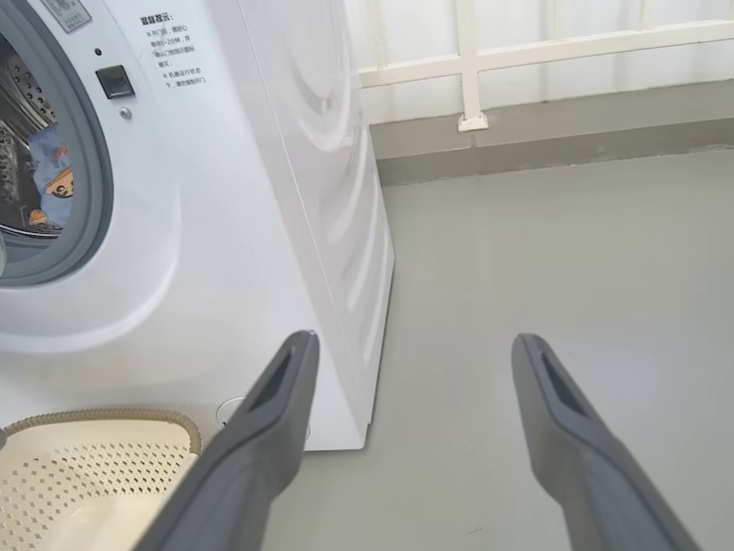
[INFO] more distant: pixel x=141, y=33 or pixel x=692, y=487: pixel x=692, y=487
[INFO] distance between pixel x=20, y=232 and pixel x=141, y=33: 336 millimeters
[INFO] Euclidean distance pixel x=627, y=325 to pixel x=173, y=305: 556 millimeters
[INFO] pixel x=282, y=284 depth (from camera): 422 millimeters
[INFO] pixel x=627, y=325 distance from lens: 630 millimeters
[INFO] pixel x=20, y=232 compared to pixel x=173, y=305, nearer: pixel x=173, y=305
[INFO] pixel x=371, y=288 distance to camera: 673 millimeters
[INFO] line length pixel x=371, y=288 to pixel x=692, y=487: 425 millimeters
